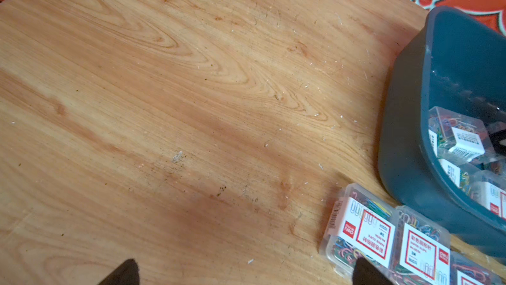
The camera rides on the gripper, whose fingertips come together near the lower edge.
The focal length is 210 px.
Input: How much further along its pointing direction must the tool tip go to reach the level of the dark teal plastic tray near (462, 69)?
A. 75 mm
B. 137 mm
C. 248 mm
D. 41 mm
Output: C
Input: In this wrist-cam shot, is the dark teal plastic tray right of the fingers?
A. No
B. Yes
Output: B
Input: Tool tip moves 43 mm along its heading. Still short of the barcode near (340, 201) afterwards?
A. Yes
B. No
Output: A
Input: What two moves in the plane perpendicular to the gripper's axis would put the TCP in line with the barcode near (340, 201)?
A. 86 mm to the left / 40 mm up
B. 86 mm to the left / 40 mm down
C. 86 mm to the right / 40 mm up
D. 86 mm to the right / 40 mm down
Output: D
